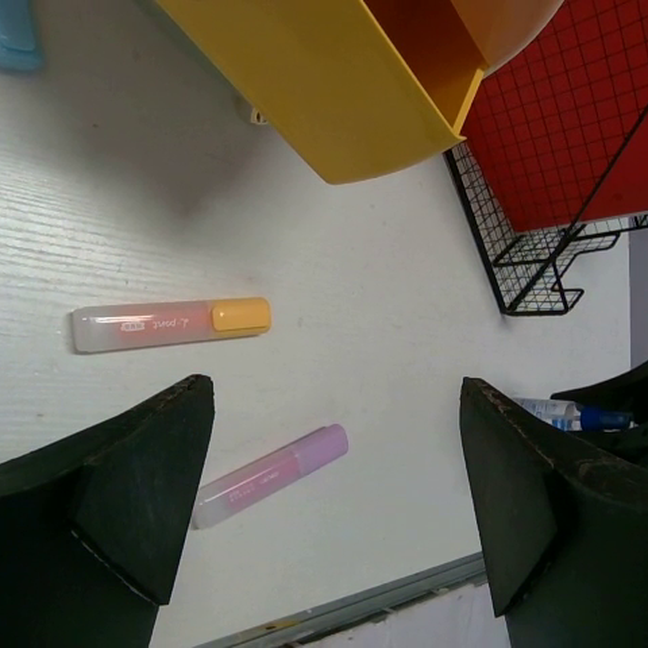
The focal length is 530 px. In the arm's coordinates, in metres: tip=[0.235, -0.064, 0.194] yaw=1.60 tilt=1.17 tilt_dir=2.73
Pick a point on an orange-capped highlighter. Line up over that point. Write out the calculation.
Orange-capped highlighter: pixel (176, 323)
Where the gripper would land: (96, 383)
Offset right in the picture: about 0.038 m
Offset up in the picture: about 0.035 m
Picture right, in the arm's axes = (cos(yaw), sin(yaw)) = (cos(1.60), sin(1.60)) = (-0.029, 1.000)
Picture up, in the arm's axes = (-sin(yaw), cos(yaw)) = (-1.000, -0.029)
Move = offset right * picture right + offset up * picture up = 0.038 * (-0.029, 1.000) + 0.035 * (-1.000, -0.029) = (-0.036, 0.037) m
New position = tip + move = (0.235, -0.064) + (-0.036, 0.037) = (0.199, -0.027) m
Length of the move = sqrt((-0.036)^2 + 0.037^2) = 0.052 m
Lined up before the move (within 0.02 m)? 0.052 >= 0.02, so no
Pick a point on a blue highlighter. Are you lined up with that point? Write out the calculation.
Blue highlighter: pixel (7, 27)
Where the gripper would land: (96, 383)
Offset right in the picture: about -0.055 m
Offset up in the picture: about 0.166 m
Picture right, in the arm's axes = (cos(yaw), sin(yaw)) = (cos(1.60), sin(1.60)) = (-0.029, 1.000)
Picture up, in the arm's axes = (-sin(yaw), cos(yaw)) = (-1.000, -0.029)
Move = offset right * picture right + offset up * picture up = -0.055 * (-0.029, 1.000) + 0.166 * (-1.000, -0.029) = (-0.164, -0.060) m
New position = tip + move = (0.235, -0.064) + (-0.164, -0.060) = (0.071, -0.124) m
Length of the move = sqrt((-0.164)^2 + (-0.060)^2) = 0.175 m
Lined up (within 0.02 m)? 0.175 >= 0.02, so no
